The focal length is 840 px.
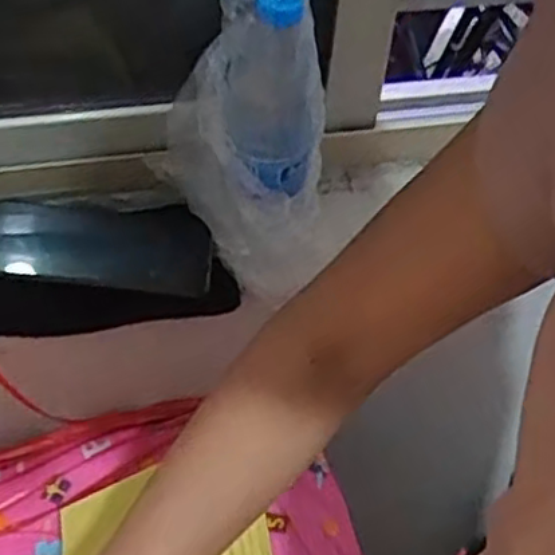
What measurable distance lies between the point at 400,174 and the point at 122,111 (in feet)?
0.821

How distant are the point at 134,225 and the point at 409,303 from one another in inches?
14.12

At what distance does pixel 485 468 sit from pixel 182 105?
1.904 feet

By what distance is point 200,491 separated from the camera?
40.2cm

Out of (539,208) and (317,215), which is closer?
(539,208)

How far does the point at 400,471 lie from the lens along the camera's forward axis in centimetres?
91.7

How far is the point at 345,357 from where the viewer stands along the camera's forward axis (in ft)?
1.350

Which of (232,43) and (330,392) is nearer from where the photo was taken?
(330,392)

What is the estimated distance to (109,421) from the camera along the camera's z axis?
69.3cm

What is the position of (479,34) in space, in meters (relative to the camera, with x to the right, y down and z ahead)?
(0.491, -0.592, 2.024)

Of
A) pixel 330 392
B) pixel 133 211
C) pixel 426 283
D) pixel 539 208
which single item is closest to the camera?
pixel 539 208

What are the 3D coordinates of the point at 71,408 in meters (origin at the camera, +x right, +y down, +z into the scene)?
(-0.160, 0.101, 0.659)

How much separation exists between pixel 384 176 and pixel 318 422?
0.355m

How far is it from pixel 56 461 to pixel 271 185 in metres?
0.284

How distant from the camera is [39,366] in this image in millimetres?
623

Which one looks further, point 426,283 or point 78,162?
point 78,162

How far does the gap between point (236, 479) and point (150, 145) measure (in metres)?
0.325

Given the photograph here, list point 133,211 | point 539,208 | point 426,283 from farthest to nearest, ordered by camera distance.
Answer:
1. point 133,211
2. point 426,283
3. point 539,208

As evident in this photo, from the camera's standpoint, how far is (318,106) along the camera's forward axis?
1.933 ft

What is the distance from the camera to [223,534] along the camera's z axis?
1.365 feet

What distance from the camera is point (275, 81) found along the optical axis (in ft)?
1.849

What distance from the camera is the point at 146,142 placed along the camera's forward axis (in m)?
0.653

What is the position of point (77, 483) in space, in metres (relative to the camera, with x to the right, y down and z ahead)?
(-0.160, 0.164, 0.681)
